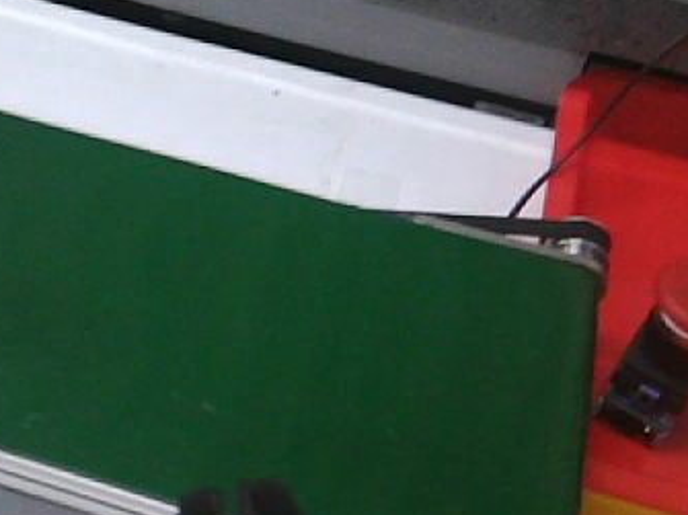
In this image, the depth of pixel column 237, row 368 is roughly 13.7 in.
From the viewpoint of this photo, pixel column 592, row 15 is 20.0 in away.
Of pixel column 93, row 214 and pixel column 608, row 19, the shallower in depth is pixel column 93, row 214.
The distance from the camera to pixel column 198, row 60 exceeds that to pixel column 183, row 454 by 9.4 in.
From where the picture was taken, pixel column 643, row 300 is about 19.3 in away.
